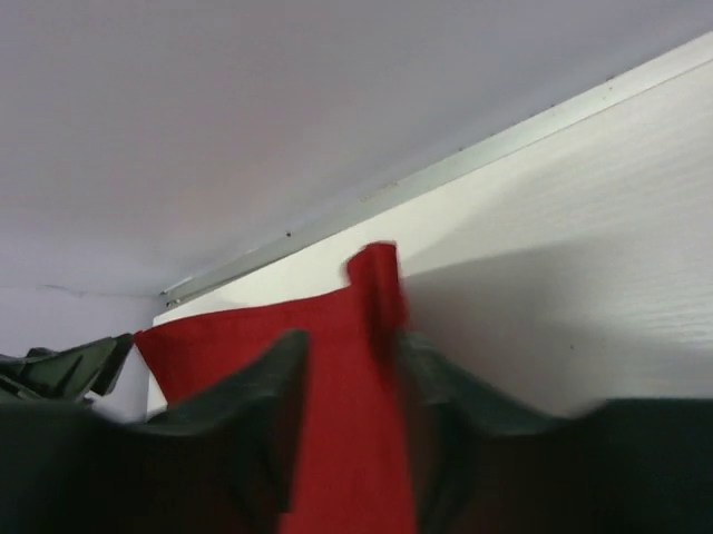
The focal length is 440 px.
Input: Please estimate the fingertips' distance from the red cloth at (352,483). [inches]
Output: about 6.5 inches
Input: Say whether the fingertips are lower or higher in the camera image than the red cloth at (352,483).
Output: higher
